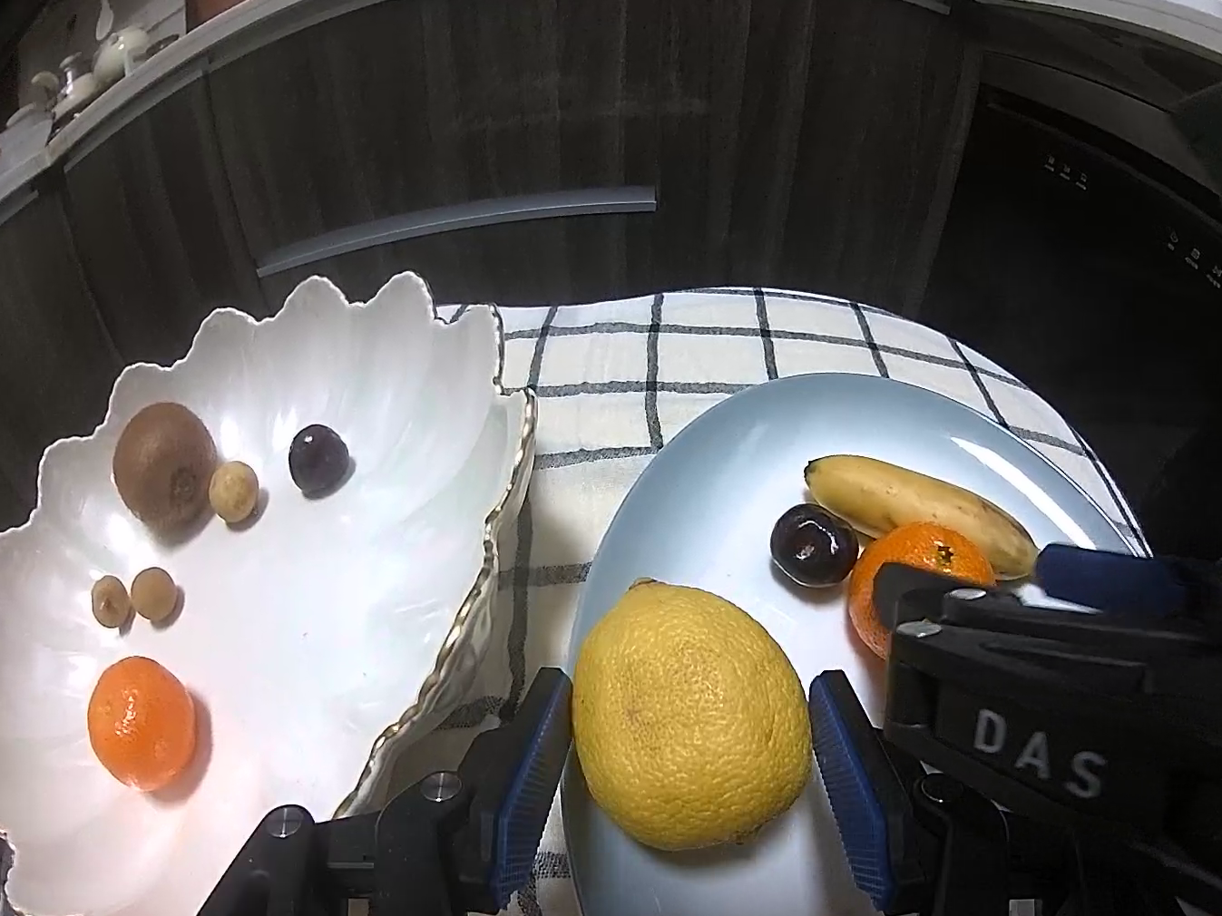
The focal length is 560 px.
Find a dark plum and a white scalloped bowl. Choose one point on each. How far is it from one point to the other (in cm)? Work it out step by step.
Dark plum: pixel (815, 548), depth ≈ 17.6 cm
White scalloped bowl: pixel (326, 634), depth ≈ 16.5 cm
Offset across the image ≈ 17.2 cm
Depth offset = 17.6 − 16.5 = 1.1 cm
Total distance = √(offset across the image² + depth offset²) = √(17.2² + 1.1²) = 17.2 cm
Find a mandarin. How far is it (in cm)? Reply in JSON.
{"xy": [921, 543], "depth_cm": 15.6}
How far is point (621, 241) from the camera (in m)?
0.670
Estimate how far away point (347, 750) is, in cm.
13.7
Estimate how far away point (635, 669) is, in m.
0.110
